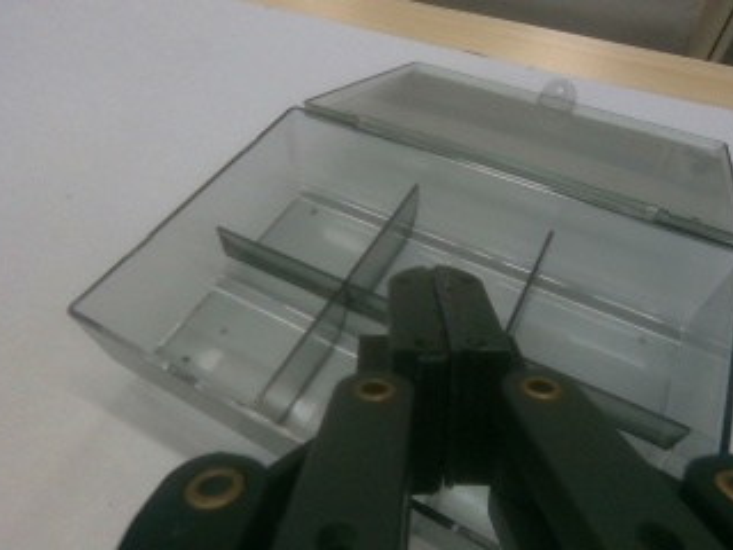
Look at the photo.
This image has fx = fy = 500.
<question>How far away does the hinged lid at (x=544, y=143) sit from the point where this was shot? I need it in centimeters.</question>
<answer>That's 26.6 centimeters.</answer>
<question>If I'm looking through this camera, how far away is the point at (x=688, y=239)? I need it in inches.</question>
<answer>It's 6.7 inches away.</answer>
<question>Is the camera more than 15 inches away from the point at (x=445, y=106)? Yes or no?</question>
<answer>no</answer>
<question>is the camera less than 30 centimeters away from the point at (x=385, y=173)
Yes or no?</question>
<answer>yes</answer>
